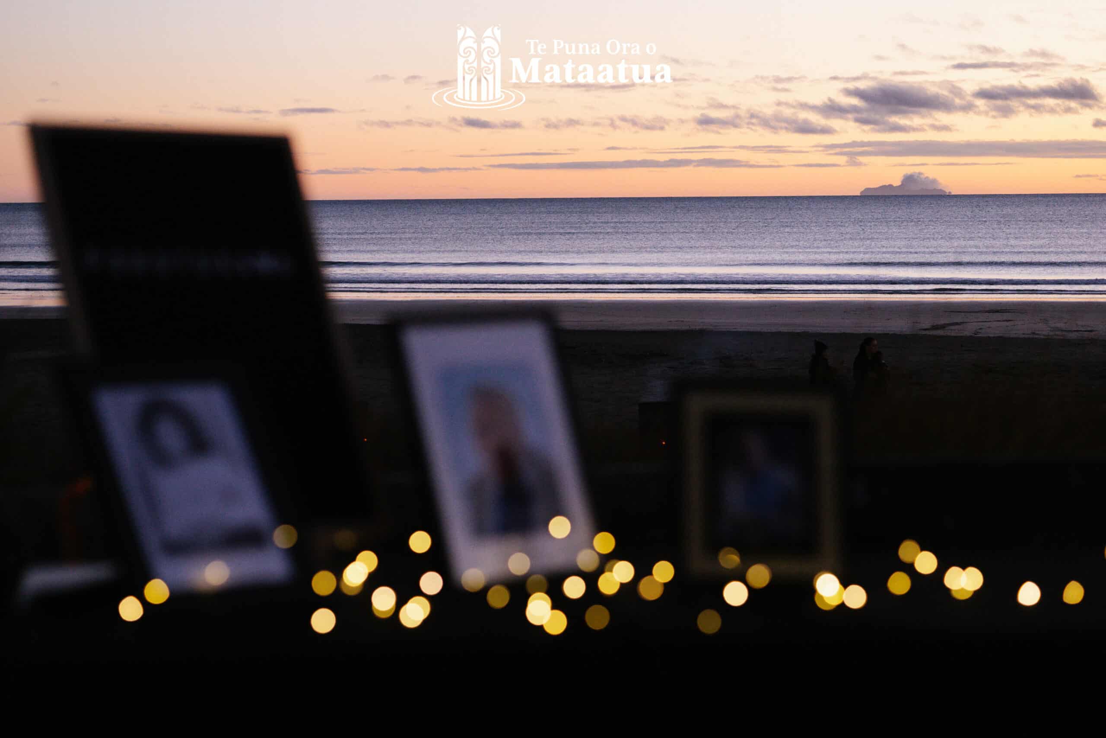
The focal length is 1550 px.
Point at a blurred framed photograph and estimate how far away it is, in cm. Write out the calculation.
Pixel: (497, 442)
Edge pixels: (463, 320), (532, 570)
Size in pixels = sqrt((532 - 463)^2 + (570 - 320)^2) = 259 px
Actual size: about 29.0 cm
Distance = focal length * actual size / size in pixels = 1550 * 29.0 / 259 = 173.6 cm
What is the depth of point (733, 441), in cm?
174.9
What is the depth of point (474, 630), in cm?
163.3
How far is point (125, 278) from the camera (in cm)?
180.3
